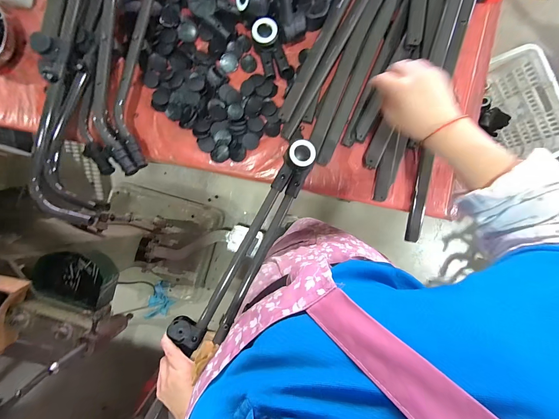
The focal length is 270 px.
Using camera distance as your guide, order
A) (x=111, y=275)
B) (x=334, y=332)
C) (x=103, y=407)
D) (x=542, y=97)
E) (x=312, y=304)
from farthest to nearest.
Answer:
(x=103, y=407) > (x=542, y=97) > (x=111, y=275) > (x=312, y=304) > (x=334, y=332)

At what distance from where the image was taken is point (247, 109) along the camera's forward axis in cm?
56.0

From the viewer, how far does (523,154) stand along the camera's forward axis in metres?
1.279

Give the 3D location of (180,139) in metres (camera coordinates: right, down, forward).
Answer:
(-0.207, -0.147, 0.560)

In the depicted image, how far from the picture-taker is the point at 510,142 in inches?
51.39

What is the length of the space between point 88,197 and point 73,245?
775mm

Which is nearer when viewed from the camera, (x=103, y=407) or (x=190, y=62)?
(x=190, y=62)

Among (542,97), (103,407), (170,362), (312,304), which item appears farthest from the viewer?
(103,407)

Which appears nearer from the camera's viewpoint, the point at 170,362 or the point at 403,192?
the point at 170,362

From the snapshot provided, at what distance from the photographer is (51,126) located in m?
0.499

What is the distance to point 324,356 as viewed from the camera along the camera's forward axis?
0.211 meters

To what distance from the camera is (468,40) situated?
58.5 cm

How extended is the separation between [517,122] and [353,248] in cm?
127.7

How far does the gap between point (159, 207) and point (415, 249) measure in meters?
1.355

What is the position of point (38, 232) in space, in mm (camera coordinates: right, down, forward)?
(-602, 57, 669)

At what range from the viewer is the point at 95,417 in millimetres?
1299

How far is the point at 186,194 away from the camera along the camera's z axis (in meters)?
1.356

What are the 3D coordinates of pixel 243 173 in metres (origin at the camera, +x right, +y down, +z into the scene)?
(-0.077, -0.076, 0.568)

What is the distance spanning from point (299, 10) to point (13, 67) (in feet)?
2.009

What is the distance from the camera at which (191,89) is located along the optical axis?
0.556 m

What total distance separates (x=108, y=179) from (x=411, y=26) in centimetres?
147.2

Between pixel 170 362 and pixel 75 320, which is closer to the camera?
pixel 170 362

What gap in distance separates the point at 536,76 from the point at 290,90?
3.855 feet
